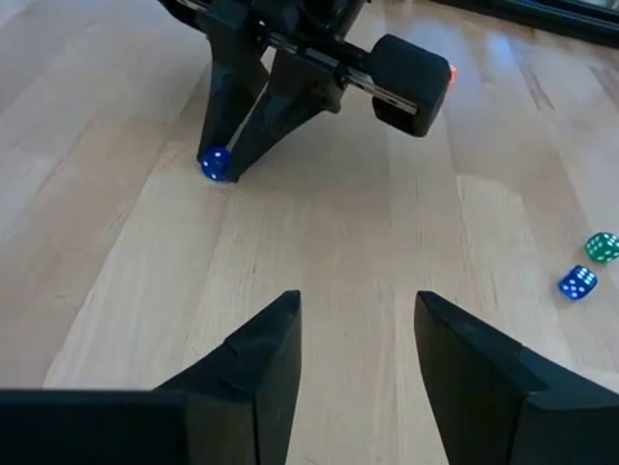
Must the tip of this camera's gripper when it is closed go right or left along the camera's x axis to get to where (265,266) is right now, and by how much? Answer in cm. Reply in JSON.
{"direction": "left", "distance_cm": 3.4}

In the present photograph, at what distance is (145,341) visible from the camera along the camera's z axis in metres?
0.177

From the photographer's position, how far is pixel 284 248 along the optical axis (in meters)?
0.224

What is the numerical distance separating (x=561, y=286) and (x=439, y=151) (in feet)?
0.409

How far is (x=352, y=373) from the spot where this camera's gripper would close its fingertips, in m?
0.090

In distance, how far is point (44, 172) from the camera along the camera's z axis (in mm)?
223

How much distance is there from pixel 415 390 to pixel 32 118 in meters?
0.259

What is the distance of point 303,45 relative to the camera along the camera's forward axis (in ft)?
0.765

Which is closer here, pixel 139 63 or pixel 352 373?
pixel 352 373

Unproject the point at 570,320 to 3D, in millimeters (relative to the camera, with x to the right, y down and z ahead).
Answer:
(148, 50, 233)

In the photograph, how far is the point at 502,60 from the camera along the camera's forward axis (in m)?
0.440

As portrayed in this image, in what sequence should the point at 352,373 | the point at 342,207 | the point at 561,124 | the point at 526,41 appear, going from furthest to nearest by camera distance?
the point at 526,41 → the point at 561,124 → the point at 342,207 → the point at 352,373

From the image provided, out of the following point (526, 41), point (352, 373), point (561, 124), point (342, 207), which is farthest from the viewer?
point (526, 41)

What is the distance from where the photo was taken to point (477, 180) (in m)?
0.298

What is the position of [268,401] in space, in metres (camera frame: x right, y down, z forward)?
(-0.006, 0.027, 0.066)

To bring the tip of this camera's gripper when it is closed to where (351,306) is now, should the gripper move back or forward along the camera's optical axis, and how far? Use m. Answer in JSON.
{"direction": "forward", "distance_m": 0.100}

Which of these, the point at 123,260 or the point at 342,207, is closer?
the point at 123,260

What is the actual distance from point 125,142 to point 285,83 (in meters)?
0.102

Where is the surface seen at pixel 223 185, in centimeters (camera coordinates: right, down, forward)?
(-5.0, -2.7, 24.4)

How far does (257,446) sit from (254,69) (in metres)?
0.230

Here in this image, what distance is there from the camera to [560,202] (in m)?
0.302

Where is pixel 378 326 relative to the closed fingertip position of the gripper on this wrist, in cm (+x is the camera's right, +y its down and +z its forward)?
(2.2, 2.6, 9.6)

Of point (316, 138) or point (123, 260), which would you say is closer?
point (123, 260)

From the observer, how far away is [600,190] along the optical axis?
323 millimetres

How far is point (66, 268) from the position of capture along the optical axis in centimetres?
19.1

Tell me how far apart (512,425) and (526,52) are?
0.518 m

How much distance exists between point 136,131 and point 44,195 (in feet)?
0.223
